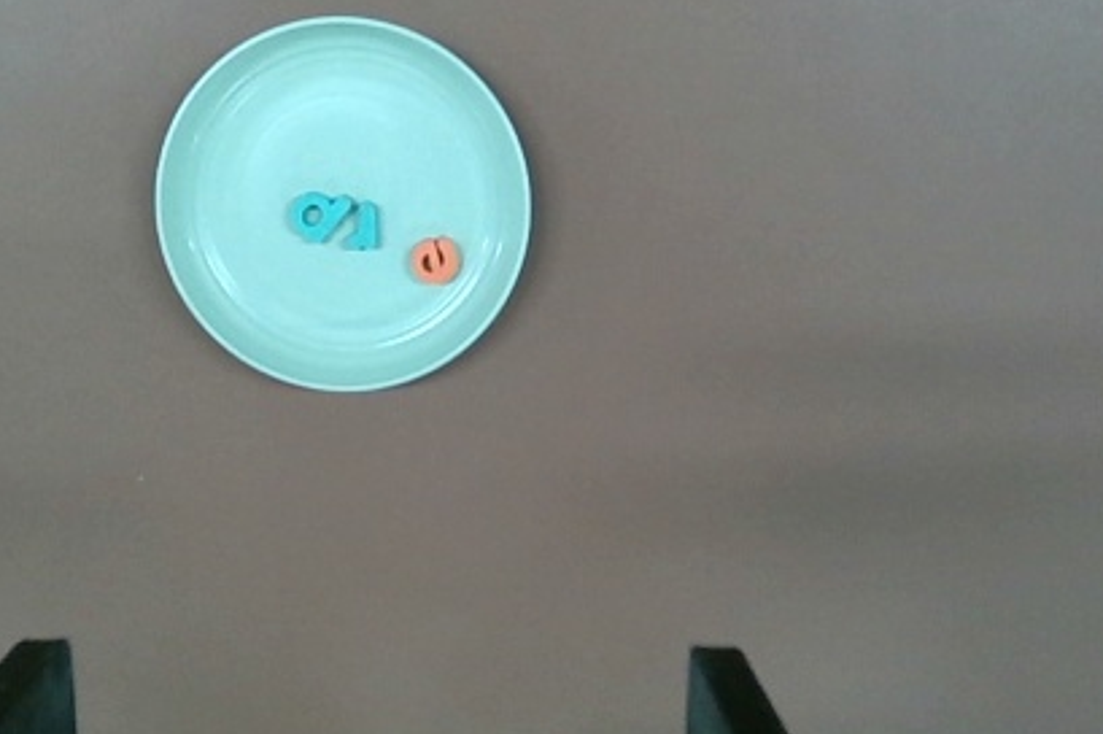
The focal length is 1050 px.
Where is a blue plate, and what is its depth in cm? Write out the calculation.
Pixel: (330, 109)
Edges: (157, 203), (529, 203)
Apparent size = 529 - 157 = 372 px
Real size: about 19.8 cm
Distance = focal length * real size / apparent size = 1050 * 19.8 / 372 = 55.9 cm
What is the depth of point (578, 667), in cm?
62.9
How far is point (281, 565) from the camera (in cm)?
61.8
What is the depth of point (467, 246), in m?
0.57
